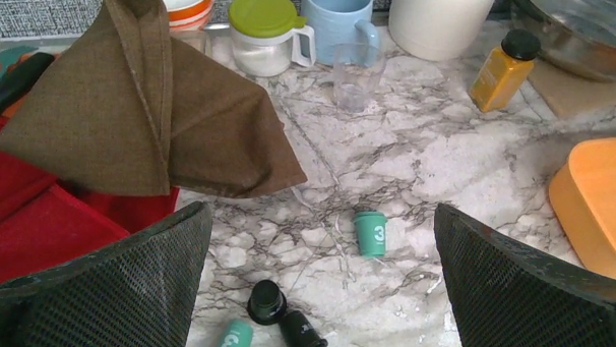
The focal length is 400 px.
### To tow the red cloth at column 53, row 225 toward the nearer side edge of the picture, do you pull it right?
(1) yes
(2) no
2

### If this photo were printed on thin paper and viewed from the back against a light, which side would the brown cloth at column 134, row 115 be on, left or right?
(1) right
(2) left
1

